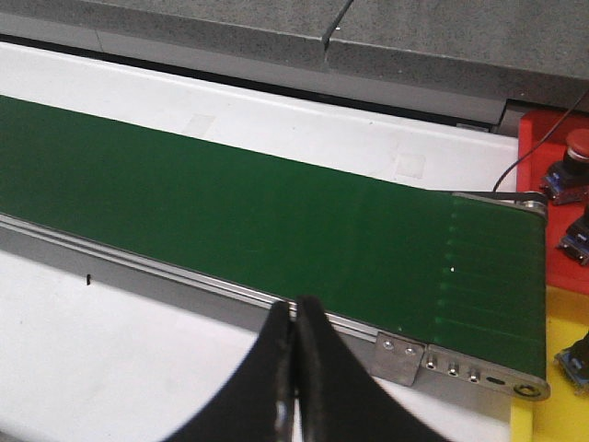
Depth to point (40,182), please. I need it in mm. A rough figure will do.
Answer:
434
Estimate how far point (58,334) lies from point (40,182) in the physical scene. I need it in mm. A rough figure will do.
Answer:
143
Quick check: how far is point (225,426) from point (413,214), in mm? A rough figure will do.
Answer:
353
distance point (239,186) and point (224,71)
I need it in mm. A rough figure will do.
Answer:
289
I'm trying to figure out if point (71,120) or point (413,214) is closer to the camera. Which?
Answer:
point (413,214)
